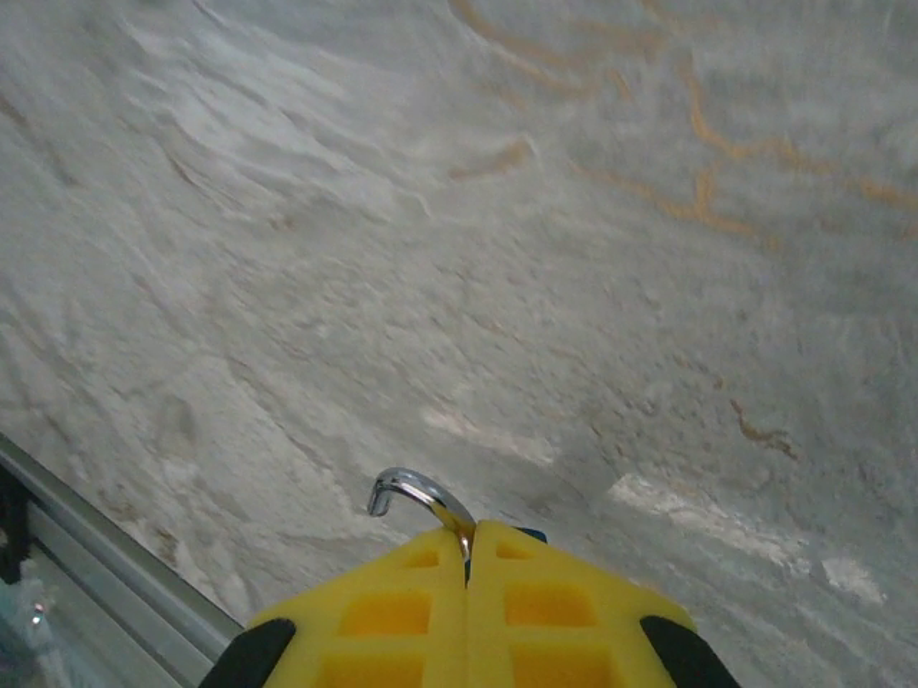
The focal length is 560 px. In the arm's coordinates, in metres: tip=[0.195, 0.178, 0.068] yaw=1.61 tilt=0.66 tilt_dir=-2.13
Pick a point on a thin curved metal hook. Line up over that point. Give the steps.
Thin curved metal hook: pixel (418, 492)
Where the gripper would land: (587, 466)
Error right in the image ≈ -0.010 m
Error up in the image ≈ 0.009 m (as if seen from straight overhead; perspective puts the point's pixel below the landing spot)
Image right, in the arm's axes = (cos(yaw), sin(yaw)) = (cos(1.61), sin(1.61)) = (-0.039, 0.999)
Image up, in the arm's axes = (-sin(yaw), cos(yaw)) = (-0.999, -0.039)
Move = error right × image right + error up × image up = -0.010 × (-0.039, 0.999) + 0.009 × (-0.999, -0.039) = (-0.009, -0.010) m
Goal = tip + move = (0.195, 0.178) + (-0.009, -0.010) = (0.186, 0.168) m
Distance to move = √((-0.009)² + (-0.010)²) = 0.013 m
Lined up before the move (within 0.02 m)? 0.013 < 0.02, so yes
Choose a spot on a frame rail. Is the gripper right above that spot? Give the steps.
Frame rail: pixel (101, 575)
Where the gripper would land: (587, 466)
Error right in the image ≈ -0.273 m
Error up in the image ≈ -0.108 m
Image right, in the arm's axes = (cos(yaw), sin(yaw)) = (cos(1.61), sin(1.61)) = (-0.039, 0.999)
Image up, in the arm's axes = (-sin(yaw), cos(yaw)) = (-0.999, -0.039)
Move = error right × image right + error up × image up = -0.273 × (-0.039, 0.999) + (-0.108) × (-0.999, -0.039) = (0.119, -0.269) m
Goal = tip + move = (0.195, 0.178) + (0.119, -0.269) = (0.314, -0.091) m
Distance to move = √(0.119² + (-0.269)²) = 0.294 m
Lined up (within 0.02 m)? 0.294 ≥ 0.02, so no
